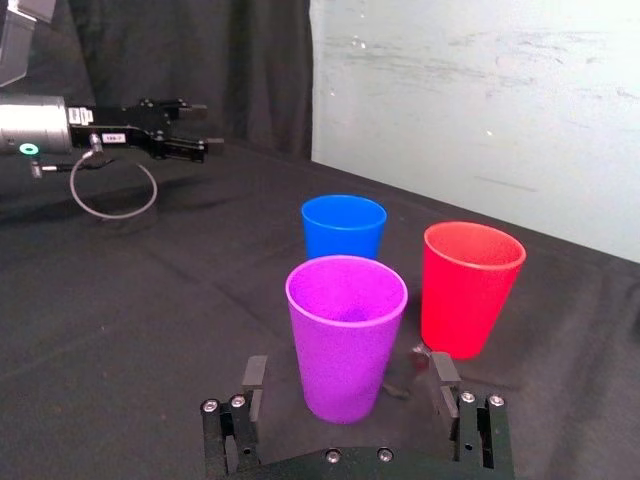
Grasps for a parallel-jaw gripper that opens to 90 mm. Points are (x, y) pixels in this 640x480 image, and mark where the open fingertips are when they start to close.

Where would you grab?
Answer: [[267, 323], [418, 336]]

